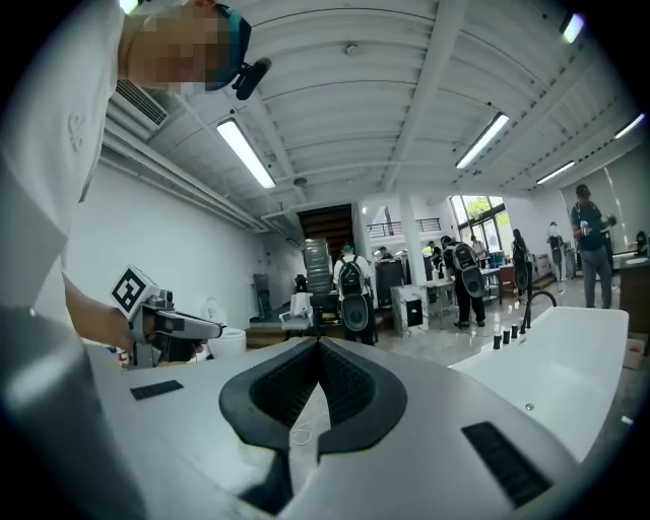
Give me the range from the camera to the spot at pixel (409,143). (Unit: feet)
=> Judging by eye, the spot at pixel (409,143) is 5.3 ft from the camera.
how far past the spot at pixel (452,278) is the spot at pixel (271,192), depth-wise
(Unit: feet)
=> Seen from the camera, the spot at pixel (271,192) lies further off than the spot at pixel (452,278) by about 1.9 ft.
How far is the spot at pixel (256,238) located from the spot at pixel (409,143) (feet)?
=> A string stretched from the spot at pixel (256,238) to the spot at pixel (409,143) would measure 13.1 ft.
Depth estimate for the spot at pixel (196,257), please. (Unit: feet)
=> The z-distance from the camera to the spot at pixel (196,257) is 6.7 ft.
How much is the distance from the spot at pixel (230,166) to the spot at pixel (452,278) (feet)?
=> Between the spot at pixel (230,166) and the spot at pixel (452,278), the distance is 13.4 ft.
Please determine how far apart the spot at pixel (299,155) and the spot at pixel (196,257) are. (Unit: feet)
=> The actual distance between the spot at pixel (299,155) and the spot at pixel (196,257) is close to 7.3 ft.
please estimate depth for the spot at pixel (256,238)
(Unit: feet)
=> The picture puts the spot at pixel (256,238) at a depth of 13.4 ft.
